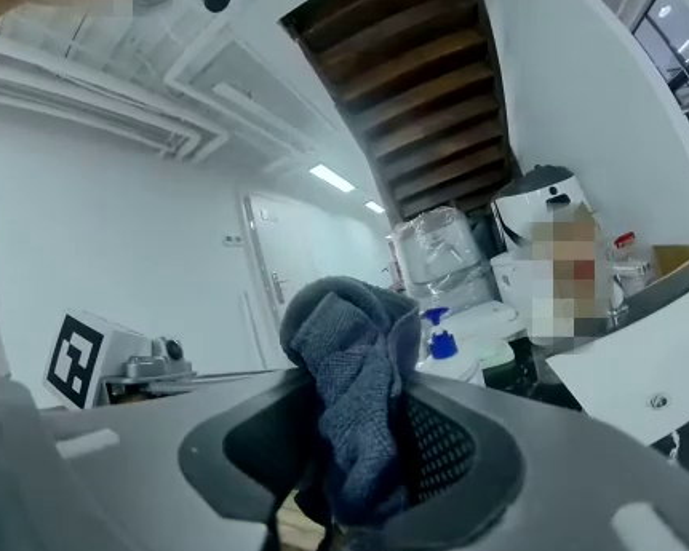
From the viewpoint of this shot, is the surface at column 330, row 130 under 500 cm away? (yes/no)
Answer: yes
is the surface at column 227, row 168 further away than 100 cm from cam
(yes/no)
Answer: yes
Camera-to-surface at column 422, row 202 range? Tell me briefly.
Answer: Roughly 240 cm.
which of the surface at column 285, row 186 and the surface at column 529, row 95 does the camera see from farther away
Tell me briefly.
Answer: The surface at column 285, row 186, I'd say.
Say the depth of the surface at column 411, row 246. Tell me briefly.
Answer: Close to 154 cm.
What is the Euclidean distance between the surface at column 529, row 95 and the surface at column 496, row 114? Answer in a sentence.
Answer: It's about 46 cm.
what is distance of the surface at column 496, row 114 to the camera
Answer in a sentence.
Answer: Its depth is about 159 cm.
